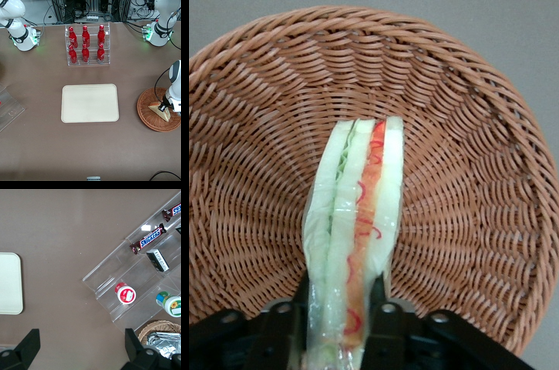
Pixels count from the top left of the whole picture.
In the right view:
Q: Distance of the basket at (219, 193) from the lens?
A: I'd say 231 mm.
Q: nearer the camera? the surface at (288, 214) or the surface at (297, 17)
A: Should be the surface at (297, 17).
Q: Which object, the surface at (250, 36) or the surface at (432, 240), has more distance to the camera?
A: The surface at (432, 240) lies farther out.
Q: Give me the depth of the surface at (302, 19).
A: The depth is 178 mm.
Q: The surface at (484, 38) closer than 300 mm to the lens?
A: yes
